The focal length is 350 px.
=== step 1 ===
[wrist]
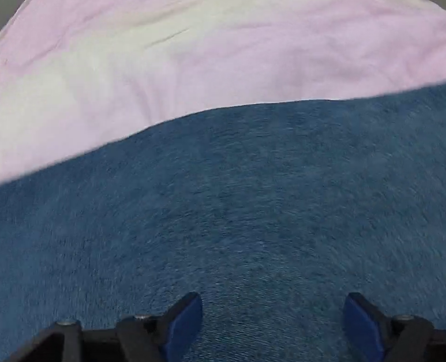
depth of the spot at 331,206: 201 mm
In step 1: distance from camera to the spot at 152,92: 361 mm
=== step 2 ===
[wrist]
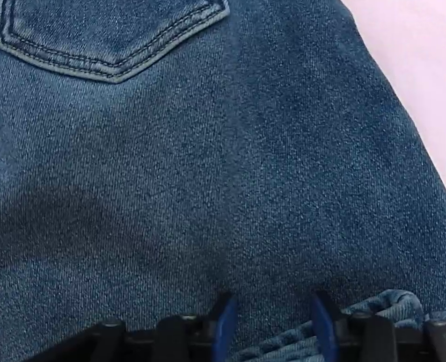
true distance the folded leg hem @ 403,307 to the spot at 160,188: 105 mm
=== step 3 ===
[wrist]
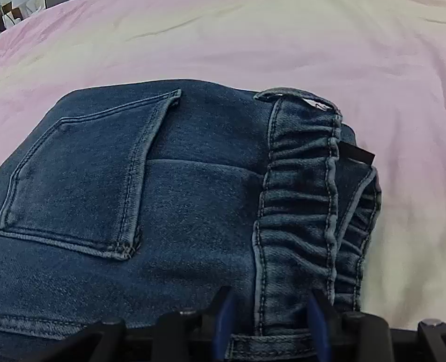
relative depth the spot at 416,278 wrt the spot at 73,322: 38 mm
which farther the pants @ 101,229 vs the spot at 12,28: the spot at 12,28
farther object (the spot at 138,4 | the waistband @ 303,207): the spot at 138,4
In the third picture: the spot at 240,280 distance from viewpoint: 137 mm
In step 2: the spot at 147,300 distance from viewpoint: 127 mm
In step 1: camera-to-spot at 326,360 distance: 147 mm
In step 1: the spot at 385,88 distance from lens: 274 mm
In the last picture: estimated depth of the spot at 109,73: 478 mm
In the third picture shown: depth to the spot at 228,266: 142 mm
